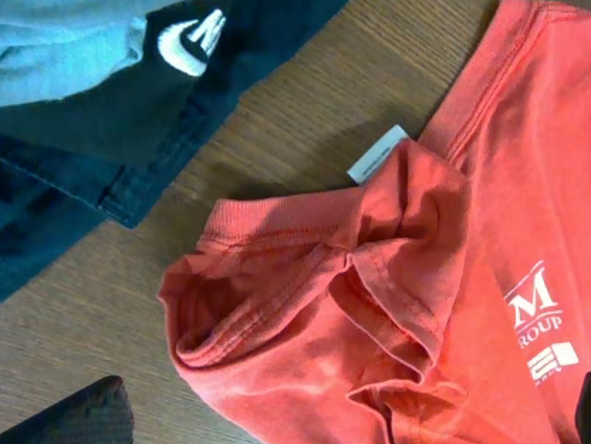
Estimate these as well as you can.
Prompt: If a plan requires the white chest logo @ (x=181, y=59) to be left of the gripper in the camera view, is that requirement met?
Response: Yes.

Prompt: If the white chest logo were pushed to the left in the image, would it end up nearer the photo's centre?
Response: No.

